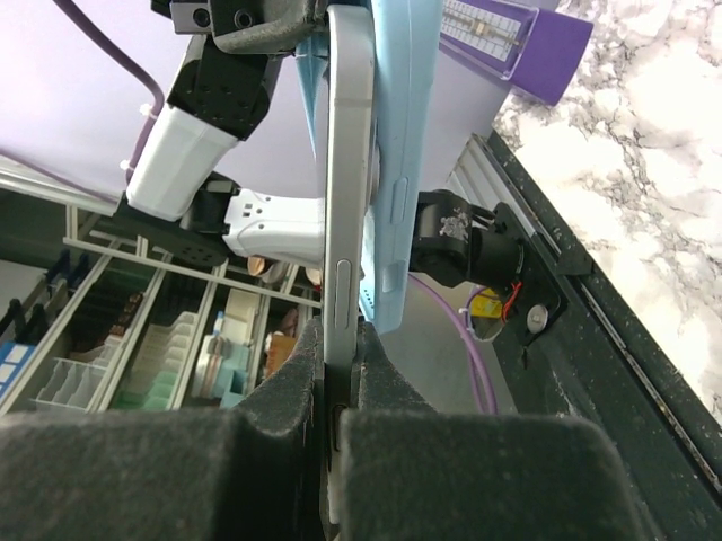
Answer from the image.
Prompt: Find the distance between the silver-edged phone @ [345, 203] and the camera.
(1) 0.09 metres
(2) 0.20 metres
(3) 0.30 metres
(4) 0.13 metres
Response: 1

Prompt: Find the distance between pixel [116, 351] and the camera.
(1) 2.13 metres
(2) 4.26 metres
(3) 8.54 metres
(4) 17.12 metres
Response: 1

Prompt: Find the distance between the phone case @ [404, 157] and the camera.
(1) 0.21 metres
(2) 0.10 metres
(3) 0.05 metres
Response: 2

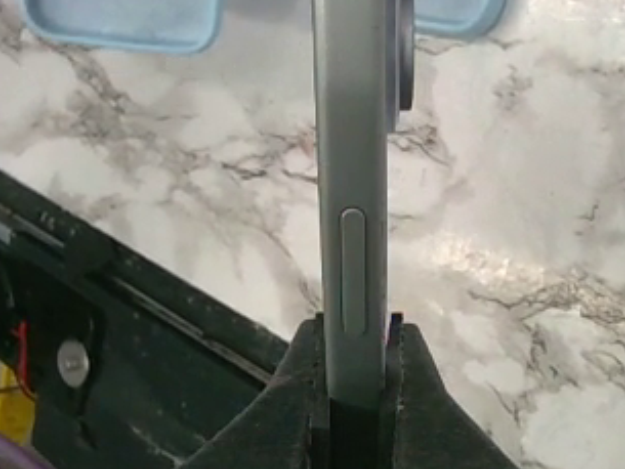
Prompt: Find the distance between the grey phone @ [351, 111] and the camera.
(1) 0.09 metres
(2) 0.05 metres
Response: 1

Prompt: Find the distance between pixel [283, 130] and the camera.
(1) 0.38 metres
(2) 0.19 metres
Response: 1

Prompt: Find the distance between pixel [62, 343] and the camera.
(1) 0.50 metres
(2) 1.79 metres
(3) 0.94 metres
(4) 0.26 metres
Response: 1

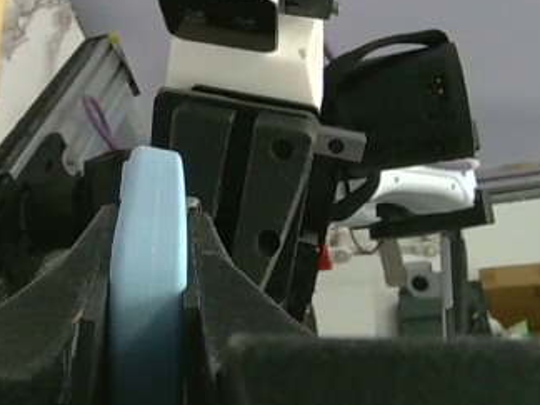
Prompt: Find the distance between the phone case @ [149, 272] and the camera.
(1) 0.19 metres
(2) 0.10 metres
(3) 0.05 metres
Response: 2

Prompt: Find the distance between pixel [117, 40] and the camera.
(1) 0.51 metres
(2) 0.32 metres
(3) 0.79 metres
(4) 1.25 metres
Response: 3

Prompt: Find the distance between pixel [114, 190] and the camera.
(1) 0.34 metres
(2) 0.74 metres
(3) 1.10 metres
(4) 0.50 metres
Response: 4

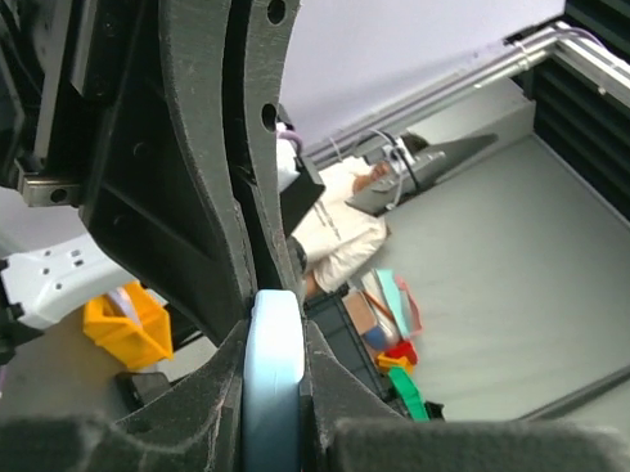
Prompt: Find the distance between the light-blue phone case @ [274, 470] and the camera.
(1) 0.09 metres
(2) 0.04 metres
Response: 1

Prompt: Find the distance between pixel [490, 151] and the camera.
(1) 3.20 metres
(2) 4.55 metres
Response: 1

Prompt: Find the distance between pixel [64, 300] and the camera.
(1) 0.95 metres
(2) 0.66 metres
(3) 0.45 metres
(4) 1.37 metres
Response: 3

